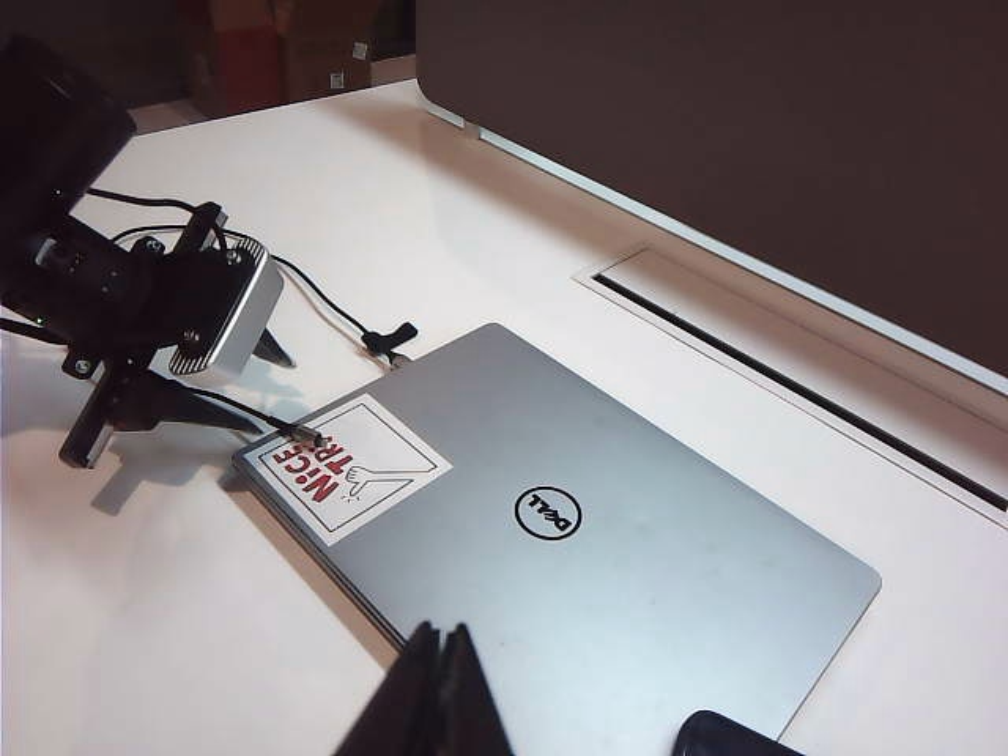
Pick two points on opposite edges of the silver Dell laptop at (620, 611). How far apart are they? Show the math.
True size ≈ 32.0 cm
Edges: (319, 412), (787, 721)
Apparent size = sqrt((787 - 319)^2 + (721 - 412)^2) = 561 px
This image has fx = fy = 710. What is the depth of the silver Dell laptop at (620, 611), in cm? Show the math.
Distance = focal length * true size / apparent size = 710 * 32.0 / 561 = 40.5 cm
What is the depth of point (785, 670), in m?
0.364
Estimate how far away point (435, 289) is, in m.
0.636
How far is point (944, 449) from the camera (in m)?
0.537
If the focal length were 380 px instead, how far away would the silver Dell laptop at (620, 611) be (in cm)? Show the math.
Distance = focal length * true size / apparent size = 380 * 32.0 / 561 = 21.7 cm
